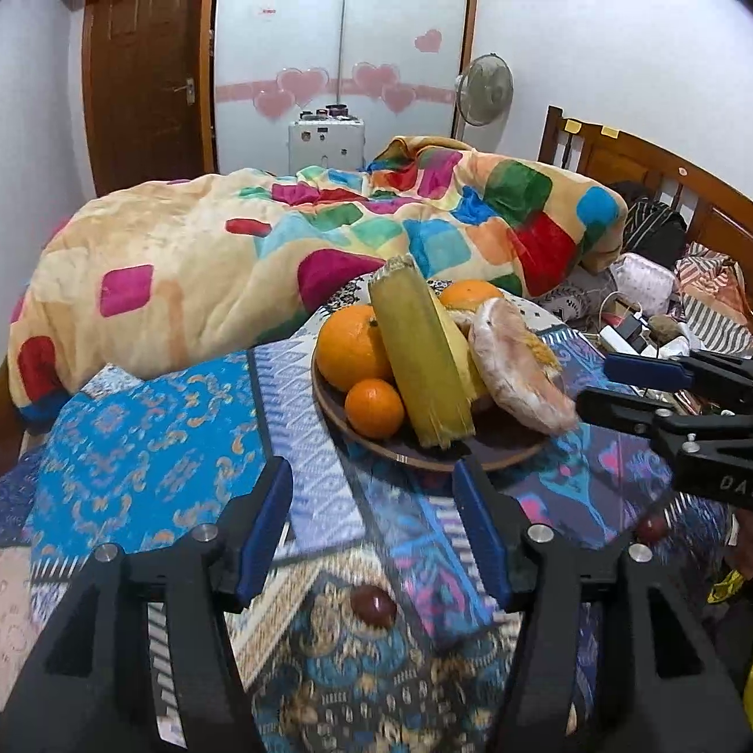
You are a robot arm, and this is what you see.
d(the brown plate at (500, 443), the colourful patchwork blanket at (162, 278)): 478 mm
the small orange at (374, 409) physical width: 33 mm
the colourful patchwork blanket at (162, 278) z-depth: 434 mm
